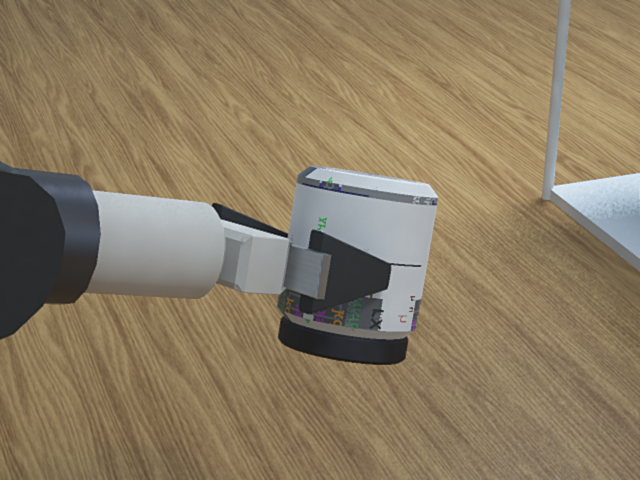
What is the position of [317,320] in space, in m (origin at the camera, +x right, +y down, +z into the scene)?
(-0.001, 0.045, 0.750)

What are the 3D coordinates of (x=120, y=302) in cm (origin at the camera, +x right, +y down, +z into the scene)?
(-18.9, 5.9, 128.3)

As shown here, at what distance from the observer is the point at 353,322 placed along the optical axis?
2.450 ft

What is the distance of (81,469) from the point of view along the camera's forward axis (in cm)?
104.3

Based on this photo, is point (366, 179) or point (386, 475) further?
point (386, 475)

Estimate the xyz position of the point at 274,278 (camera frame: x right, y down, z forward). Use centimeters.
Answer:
(-2.4, 2.0, 70.4)

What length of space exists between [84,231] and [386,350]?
20.0 centimetres

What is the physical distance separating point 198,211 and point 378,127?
1.013m

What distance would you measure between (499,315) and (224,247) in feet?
2.001

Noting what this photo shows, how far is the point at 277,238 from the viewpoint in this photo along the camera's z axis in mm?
701

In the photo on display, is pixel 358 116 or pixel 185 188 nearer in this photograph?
pixel 185 188

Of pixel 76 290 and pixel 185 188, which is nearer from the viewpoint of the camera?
pixel 76 290

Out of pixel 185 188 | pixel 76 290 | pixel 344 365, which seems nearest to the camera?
pixel 76 290

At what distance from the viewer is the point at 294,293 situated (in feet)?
2.497

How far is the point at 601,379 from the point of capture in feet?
3.827

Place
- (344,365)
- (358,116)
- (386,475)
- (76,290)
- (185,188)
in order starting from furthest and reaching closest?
1. (358,116)
2. (185,188)
3. (344,365)
4. (386,475)
5. (76,290)

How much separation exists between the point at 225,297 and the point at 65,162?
15.26 inches

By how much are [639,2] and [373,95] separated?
0.635 metres

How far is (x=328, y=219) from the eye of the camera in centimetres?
74.7

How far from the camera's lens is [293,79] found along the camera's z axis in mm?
1855

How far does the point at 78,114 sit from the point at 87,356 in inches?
23.78

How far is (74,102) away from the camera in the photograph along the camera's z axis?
176.7cm

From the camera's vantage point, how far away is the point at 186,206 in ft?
2.294
